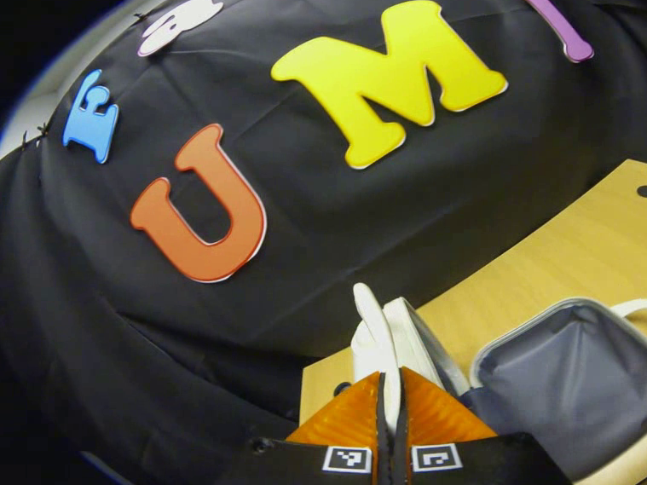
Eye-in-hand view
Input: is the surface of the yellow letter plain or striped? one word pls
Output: Plain
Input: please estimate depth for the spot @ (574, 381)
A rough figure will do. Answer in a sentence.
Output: It's about 0.19 m away.
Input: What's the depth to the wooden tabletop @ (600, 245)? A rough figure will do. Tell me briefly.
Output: Around 0.31 m.
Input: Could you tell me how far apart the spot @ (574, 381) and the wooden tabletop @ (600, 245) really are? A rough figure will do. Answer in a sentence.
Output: The distance is about 0.32 m.
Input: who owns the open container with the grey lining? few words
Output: Can't tell from the photo
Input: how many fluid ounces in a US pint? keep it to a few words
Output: 16 fluid ounces
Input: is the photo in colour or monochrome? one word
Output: Colour
